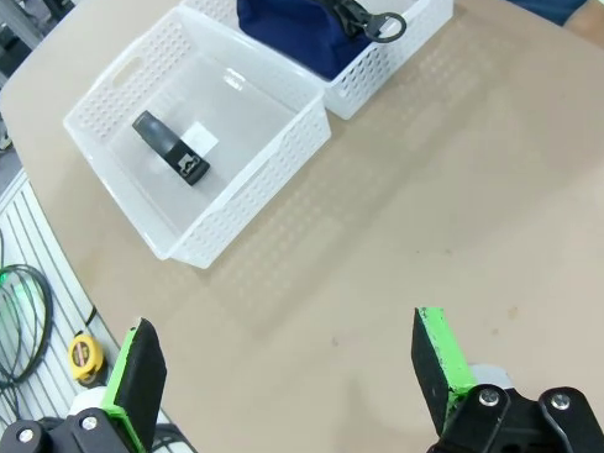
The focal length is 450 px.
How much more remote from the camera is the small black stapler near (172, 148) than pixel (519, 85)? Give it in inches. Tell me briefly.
Roughly 2.7 inches farther from the camera.
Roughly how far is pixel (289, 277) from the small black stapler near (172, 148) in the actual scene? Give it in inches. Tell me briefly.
Roughly 7.8 inches.
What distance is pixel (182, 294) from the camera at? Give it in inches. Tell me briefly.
Maybe 18.1 inches.
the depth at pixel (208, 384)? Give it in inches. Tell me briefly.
About 16.3 inches from the camera.
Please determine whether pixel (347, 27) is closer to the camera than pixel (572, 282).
Nope.
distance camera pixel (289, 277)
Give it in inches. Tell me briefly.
16.9 inches from the camera.
